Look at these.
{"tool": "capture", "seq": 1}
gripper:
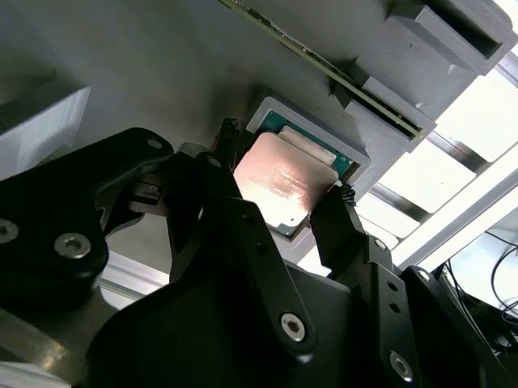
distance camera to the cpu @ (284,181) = 14.9 cm.
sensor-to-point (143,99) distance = 14.4 cm.
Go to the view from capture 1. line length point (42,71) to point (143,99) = 4.4 cm.
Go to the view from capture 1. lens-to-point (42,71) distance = 13.8 cm.
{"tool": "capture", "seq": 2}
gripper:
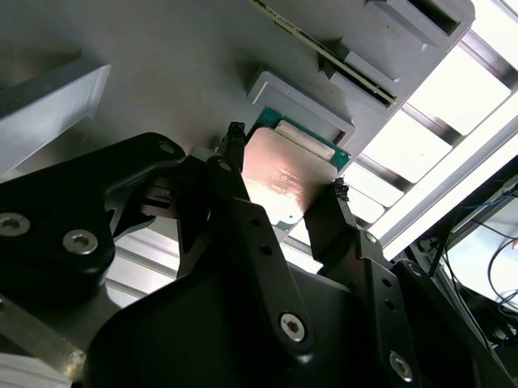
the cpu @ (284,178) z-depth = 14.4 cm.
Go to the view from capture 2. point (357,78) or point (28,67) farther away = Point (28,67).
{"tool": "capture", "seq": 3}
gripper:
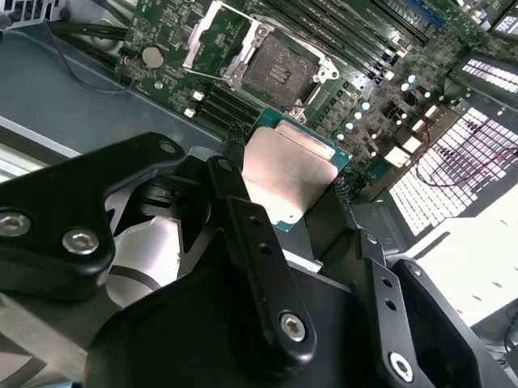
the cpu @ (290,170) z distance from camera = 14.4 cm.
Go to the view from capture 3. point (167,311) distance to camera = 6.1 cm.
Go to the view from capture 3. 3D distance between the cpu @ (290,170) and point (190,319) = 9.3 cm.
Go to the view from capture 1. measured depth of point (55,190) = 7.3 cm.
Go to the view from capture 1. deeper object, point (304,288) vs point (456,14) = Point (456,14).
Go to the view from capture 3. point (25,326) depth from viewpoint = 5.8 cm.
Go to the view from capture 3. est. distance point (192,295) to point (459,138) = 30.7 cm.
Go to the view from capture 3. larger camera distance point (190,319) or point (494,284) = Point (494,284).
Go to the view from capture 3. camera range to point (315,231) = 14.4 cm.
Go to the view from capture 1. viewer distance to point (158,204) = 10.5 cm.
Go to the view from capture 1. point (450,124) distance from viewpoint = 15.5 cm.
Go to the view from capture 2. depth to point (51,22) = 15.3 cm.
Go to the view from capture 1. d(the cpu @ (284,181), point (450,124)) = 8.7 cm.
